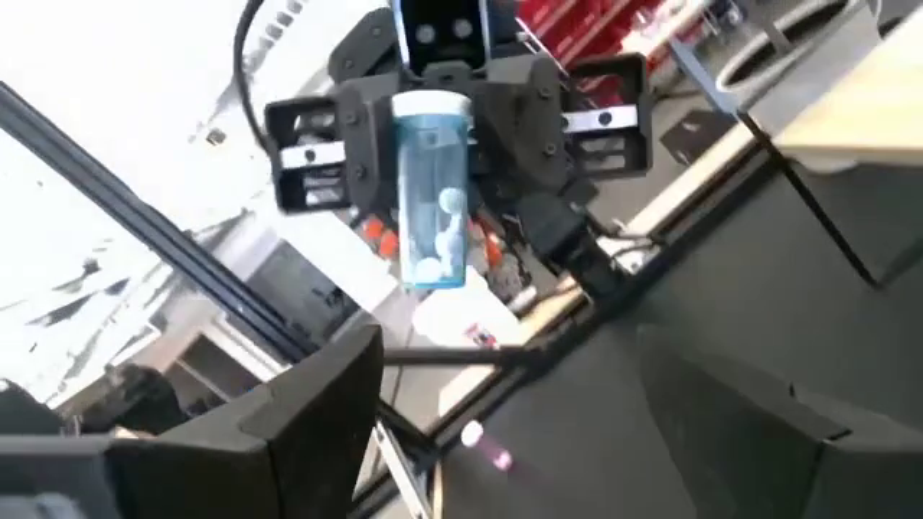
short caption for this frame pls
Robot gripper with a blue vial, workshop behind

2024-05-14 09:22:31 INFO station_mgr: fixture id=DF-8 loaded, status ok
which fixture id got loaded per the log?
DF-8

Looking at the held bottle at pixel (434, 195), how wide is it? (Unit: centimetres)
roughly 2.3 centimeters

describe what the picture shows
A tilted, slightly blurry wrist-camera view of black gripper jaws in the foreground and another black gripper holding a clear blue container with a white cap, over a cluttered workspace.

What is the true length of the held bottle at pixel (434, 195), not its size in pixels? (Unit: centimetres)
roughly 6.4 centimeters

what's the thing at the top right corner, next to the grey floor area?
It looks like a light wooden tabletop or board, only partly in view.

